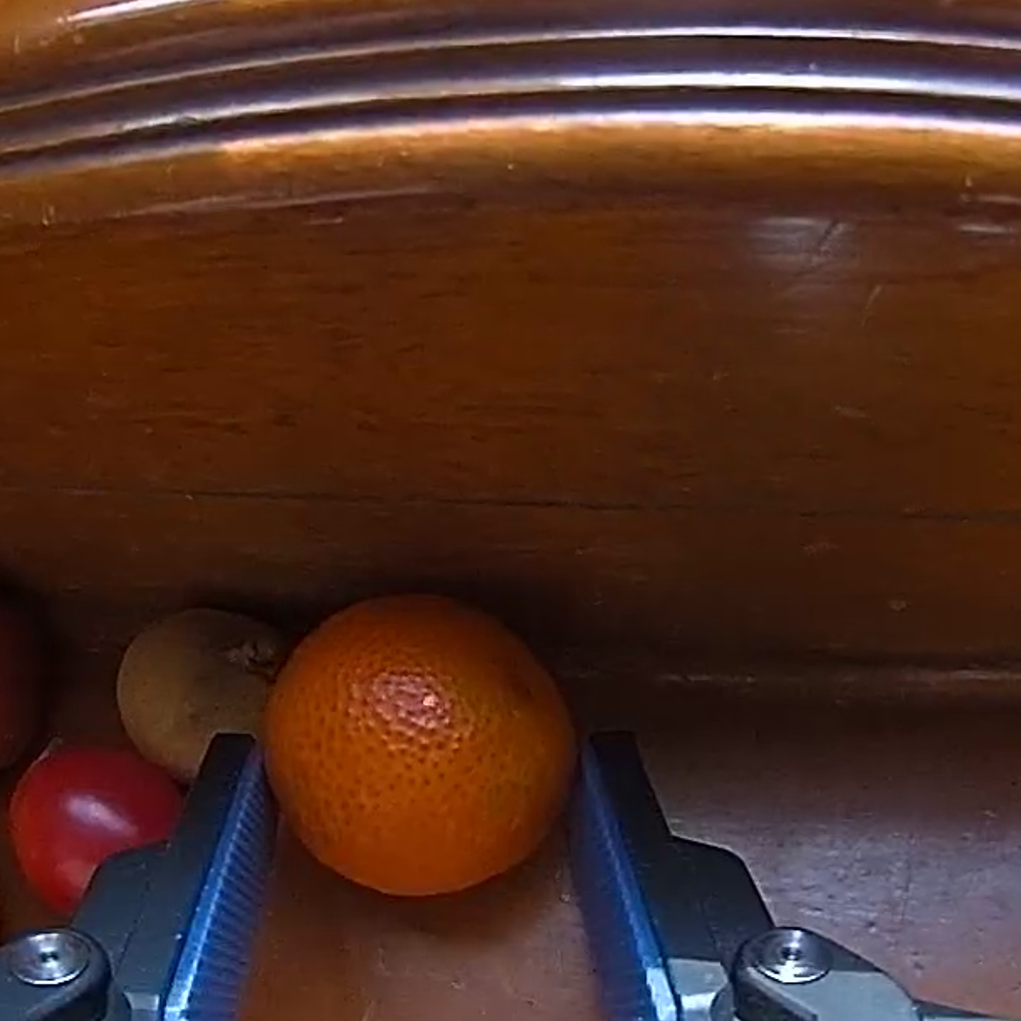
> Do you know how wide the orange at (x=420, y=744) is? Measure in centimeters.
~3.3 cm
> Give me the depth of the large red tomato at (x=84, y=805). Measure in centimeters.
~12.1 cm
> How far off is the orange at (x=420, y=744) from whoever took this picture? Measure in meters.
~0.106 m
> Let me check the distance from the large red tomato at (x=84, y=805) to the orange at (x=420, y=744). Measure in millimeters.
~47 mm
